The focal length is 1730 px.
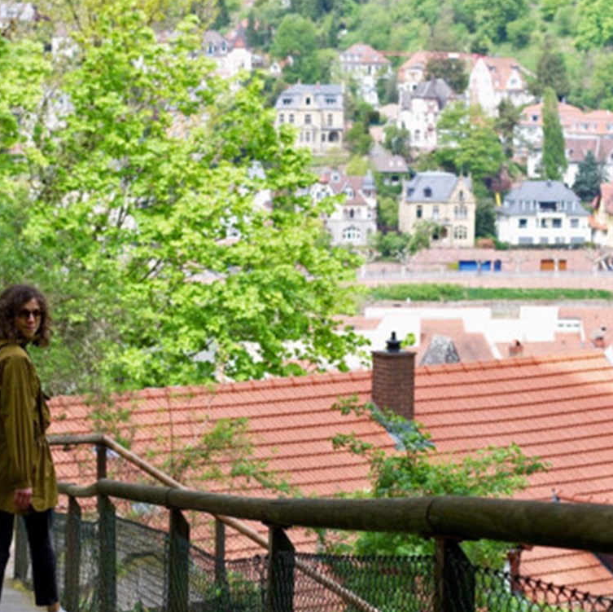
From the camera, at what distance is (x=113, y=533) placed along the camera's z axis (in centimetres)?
795

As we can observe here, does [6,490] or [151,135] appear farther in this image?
[151,135]

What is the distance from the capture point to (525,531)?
328cm

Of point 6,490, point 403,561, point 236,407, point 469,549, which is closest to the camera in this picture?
point 403,561

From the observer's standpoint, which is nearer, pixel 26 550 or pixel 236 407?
pixel 26 550

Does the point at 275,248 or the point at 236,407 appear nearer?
the point at 236,407

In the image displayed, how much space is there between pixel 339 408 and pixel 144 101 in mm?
18940

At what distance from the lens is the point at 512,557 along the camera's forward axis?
10.5m

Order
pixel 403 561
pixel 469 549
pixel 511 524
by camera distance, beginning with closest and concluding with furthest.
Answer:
1. pixel 511 524
2. pixel 403 561
3. pixel 469 549

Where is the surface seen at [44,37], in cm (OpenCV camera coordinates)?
(-615, -629, 4064)

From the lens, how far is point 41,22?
40.7 m

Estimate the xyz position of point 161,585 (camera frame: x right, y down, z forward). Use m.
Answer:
(-0.58, 1.11, 6.87)

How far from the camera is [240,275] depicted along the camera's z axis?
32688 millimetres

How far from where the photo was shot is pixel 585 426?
2385 centimetres

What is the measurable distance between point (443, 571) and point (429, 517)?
156 mm

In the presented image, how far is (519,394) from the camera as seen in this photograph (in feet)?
79.0

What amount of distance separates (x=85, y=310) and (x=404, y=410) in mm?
4267

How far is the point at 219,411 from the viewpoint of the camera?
2078 cm

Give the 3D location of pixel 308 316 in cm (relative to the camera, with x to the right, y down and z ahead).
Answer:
(3, 21, 3397)

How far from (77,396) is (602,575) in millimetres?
6354

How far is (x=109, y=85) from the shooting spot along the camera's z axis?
34.5m

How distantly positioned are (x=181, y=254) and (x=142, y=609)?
2571 centimetres

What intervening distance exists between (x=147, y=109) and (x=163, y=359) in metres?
7.48
